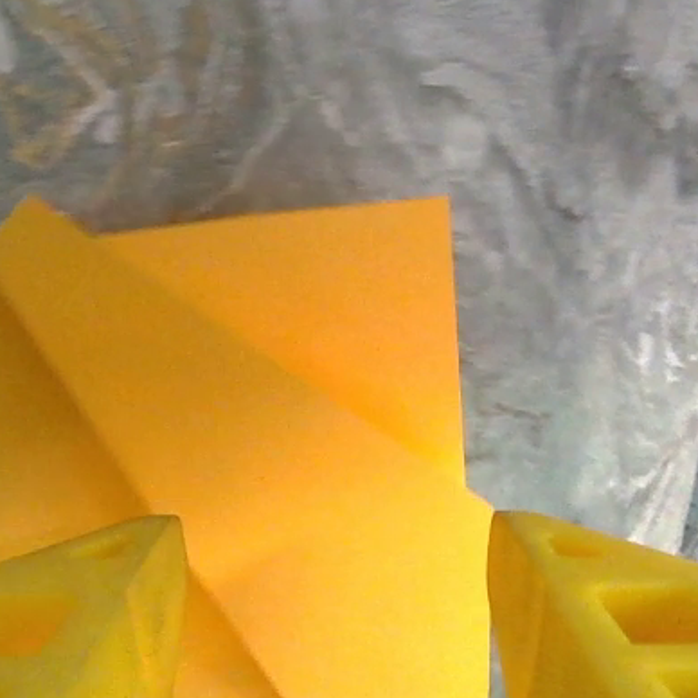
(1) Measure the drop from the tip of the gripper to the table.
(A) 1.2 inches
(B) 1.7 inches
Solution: B
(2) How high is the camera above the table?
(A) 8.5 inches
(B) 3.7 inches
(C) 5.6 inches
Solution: B
